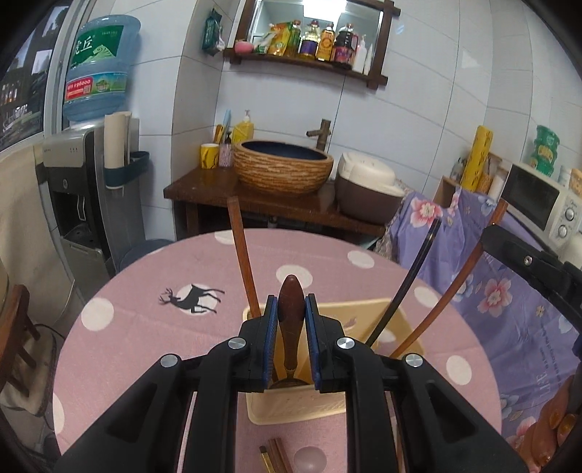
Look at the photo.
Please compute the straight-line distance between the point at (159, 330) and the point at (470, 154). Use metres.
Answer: 1.353
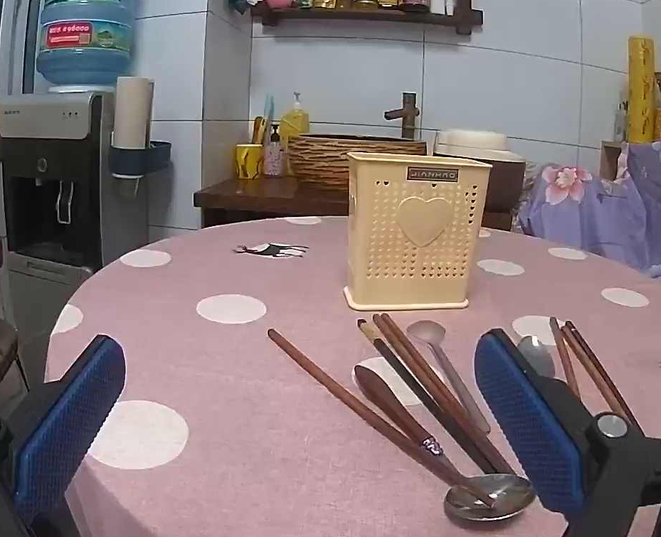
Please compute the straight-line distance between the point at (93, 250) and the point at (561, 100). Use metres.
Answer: 1.523
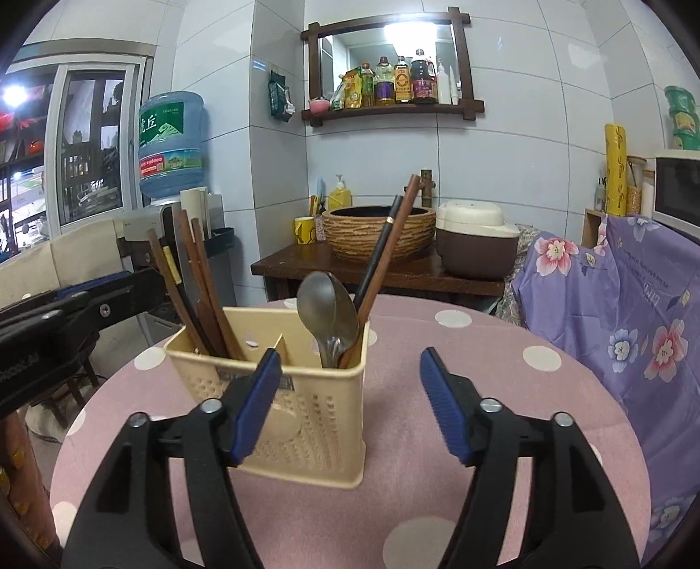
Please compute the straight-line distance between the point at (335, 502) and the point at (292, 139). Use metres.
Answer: 1.193
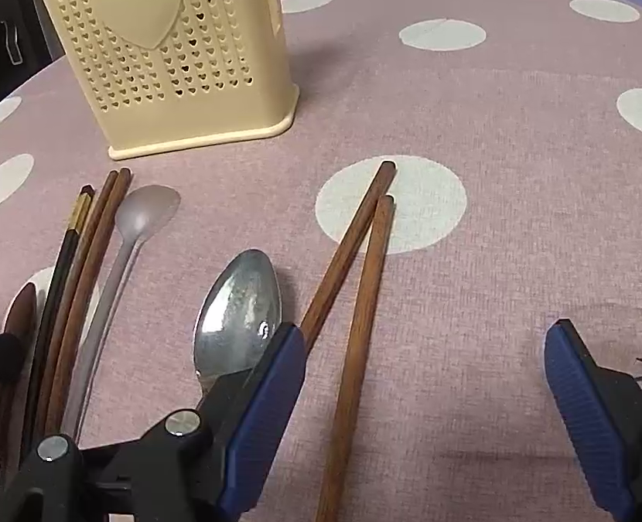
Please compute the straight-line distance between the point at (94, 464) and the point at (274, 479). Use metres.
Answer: 0.077
